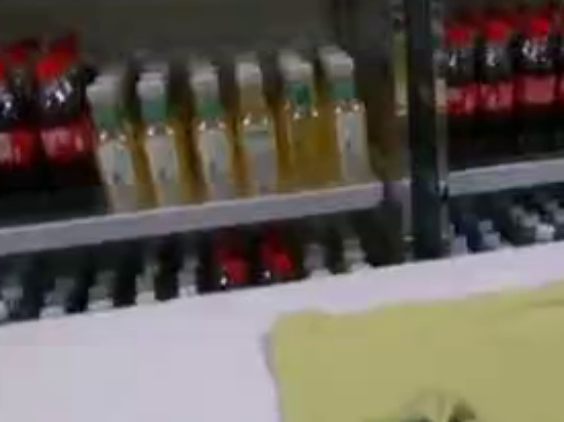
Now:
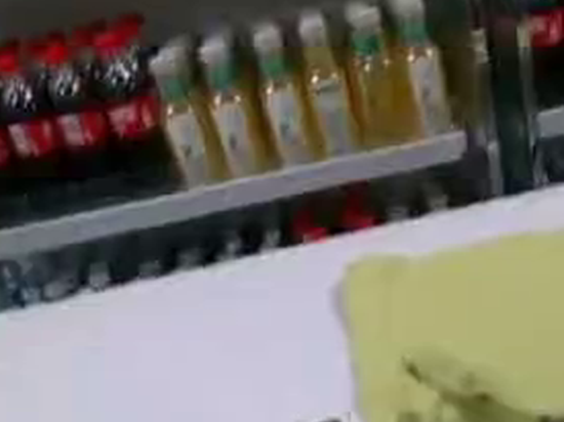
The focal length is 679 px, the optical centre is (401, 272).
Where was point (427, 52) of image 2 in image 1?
[354, 107]
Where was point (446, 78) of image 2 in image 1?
[368, 132]
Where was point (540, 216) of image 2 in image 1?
[442, 283]
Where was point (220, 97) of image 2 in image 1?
[153, 129]
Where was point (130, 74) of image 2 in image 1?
[65, 98]
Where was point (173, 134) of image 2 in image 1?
[103, 159]
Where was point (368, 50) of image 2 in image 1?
[299, 100]
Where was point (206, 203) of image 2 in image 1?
[128, 228]
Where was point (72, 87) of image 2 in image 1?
[5, 104]
